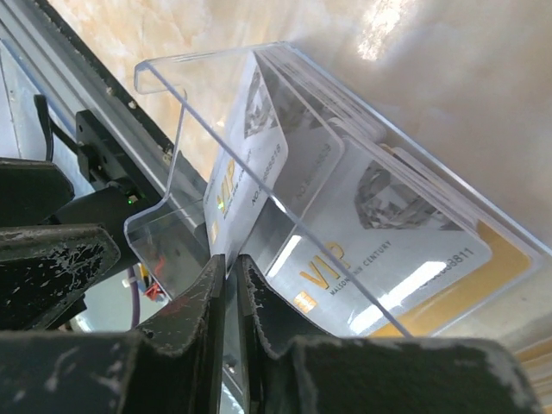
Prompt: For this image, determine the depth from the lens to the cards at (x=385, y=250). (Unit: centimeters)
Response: Maybe 12.2 centimeters.

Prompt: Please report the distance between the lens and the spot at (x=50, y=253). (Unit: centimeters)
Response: 7.9 centimeters, roughly.

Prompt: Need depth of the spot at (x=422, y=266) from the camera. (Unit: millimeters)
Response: 117 millimeters, roughly.

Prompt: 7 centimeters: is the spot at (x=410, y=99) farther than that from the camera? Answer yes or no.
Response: yes

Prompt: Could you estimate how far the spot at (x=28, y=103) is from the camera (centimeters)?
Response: Somewhere near 39.8 centimeters.

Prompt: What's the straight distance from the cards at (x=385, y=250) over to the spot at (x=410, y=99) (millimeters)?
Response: Somewhere around 48 millimeters.

